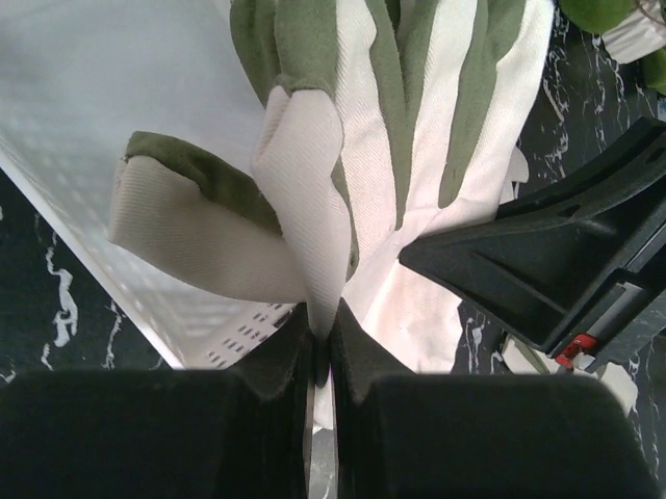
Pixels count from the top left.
How far does the camera sit from pixel (426, 174)?
=> about 16.8 centimetres
Give me the range from the camera to pixel (621, 169).
=> about 15.8 centimetres
Roughly how far is pixel (552, 195) from pixel (426, 174) in the actual scene?
=> about 6.4 centimetres
Find the distance between pixel (343, 57) and the camera.
=> about 11.3 centimetres
